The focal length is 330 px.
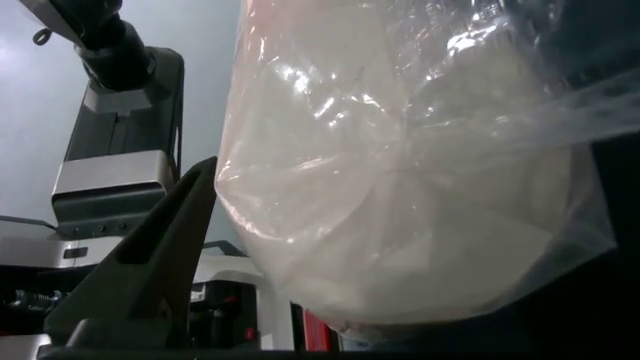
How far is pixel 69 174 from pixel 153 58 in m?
0.206

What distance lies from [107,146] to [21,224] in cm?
13.2

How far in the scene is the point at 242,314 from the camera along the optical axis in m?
0.948

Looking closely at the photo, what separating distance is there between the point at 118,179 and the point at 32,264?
0.413 feet

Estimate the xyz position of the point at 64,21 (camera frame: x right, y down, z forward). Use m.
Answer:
(-0.303, -0.184, 0.386)

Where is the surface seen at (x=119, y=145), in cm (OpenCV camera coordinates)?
(-27.5, -4.5, 44.6)

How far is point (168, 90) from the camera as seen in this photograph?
0.495 meters

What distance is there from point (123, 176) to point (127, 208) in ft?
0.136

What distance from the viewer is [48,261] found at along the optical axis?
0.376 meters

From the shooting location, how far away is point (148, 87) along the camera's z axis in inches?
18.98

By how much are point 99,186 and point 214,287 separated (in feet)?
2.172

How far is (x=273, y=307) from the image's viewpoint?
3.038 ft

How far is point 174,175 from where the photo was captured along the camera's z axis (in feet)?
1.461

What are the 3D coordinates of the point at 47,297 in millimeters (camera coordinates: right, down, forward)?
(-308, 134, 367)

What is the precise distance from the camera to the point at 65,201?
414 millimetres

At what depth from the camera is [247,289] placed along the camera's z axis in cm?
97.9

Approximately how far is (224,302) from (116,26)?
0.785 m

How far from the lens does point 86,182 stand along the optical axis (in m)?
0.418
